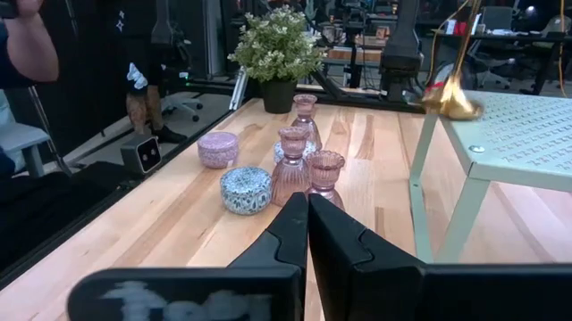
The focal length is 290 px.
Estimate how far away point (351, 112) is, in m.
0.706
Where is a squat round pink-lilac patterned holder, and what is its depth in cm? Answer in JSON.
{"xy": [217, 143], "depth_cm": 43.9}
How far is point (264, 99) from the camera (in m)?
0.680
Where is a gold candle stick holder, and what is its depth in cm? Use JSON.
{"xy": [445, 102], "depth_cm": 27.0}
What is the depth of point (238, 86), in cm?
72.8
